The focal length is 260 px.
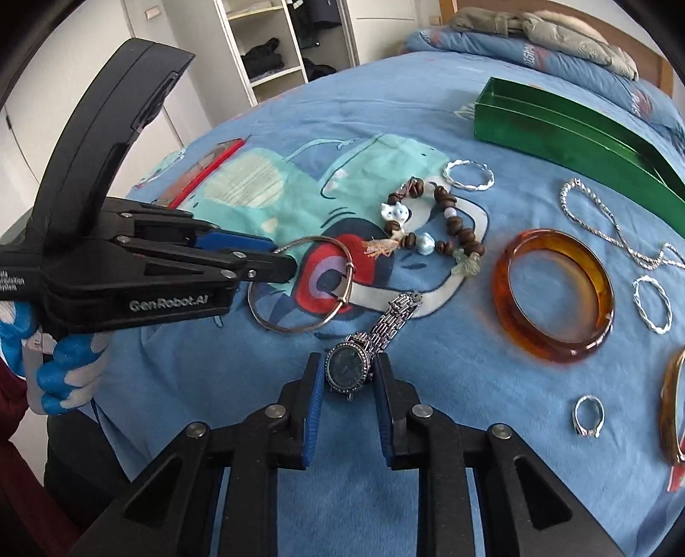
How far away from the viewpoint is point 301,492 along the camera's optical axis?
3.52 inches

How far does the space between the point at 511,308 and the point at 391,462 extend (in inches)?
3.40

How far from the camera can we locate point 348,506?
0.082 metres

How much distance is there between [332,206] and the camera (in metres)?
0.180

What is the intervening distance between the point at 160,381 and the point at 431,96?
438mm

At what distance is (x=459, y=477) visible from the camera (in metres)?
0.048

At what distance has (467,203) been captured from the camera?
0.498 feet

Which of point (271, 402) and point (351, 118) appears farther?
point (351, 118)

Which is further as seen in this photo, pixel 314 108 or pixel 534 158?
pixel 314 108

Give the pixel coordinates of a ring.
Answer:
(589,416)

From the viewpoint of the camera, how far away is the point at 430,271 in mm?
134

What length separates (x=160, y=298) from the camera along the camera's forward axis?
0.072 m

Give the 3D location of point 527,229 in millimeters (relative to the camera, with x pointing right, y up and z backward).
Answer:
(108, 38, -130)

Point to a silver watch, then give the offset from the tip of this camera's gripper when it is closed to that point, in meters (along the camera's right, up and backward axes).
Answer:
(349, 369), offset (-0.001, 0.003, 0.017)

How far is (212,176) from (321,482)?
1.109ft

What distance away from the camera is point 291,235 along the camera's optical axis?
174mm

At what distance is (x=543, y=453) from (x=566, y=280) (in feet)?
0.296

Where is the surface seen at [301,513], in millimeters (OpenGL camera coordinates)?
(-20, -96, -83)

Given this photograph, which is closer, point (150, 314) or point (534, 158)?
point (150, 314)
